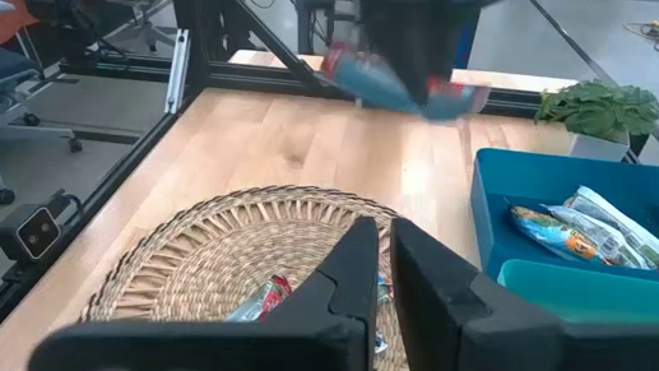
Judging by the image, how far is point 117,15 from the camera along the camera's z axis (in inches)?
116.25

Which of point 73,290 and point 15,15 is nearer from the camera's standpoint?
point 73,290

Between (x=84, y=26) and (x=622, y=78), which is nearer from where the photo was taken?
(x=84, y=26)

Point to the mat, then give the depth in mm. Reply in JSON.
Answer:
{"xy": [270, 240], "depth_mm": 477}

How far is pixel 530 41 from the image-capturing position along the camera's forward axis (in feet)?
12.116

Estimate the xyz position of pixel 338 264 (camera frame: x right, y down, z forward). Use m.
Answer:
(0.002, 0.015, 0.077)

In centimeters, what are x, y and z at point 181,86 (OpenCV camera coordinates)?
(-26.1, -17.6, 73.8)

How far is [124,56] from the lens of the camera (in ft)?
2.742

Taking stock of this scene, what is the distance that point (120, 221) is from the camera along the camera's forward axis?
1.665 feet

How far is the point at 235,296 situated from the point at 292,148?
0.293 meters

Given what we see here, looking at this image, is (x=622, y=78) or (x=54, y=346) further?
(x=622, y=78)

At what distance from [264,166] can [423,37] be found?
362 millimetres

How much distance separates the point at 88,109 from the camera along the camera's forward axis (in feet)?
7.945

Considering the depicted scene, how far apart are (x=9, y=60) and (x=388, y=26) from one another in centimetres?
204.3

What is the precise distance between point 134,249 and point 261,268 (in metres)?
0.140

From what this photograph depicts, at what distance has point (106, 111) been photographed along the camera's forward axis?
7.869ft

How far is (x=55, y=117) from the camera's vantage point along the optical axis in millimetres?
2328

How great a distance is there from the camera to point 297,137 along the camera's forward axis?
2.220 feet
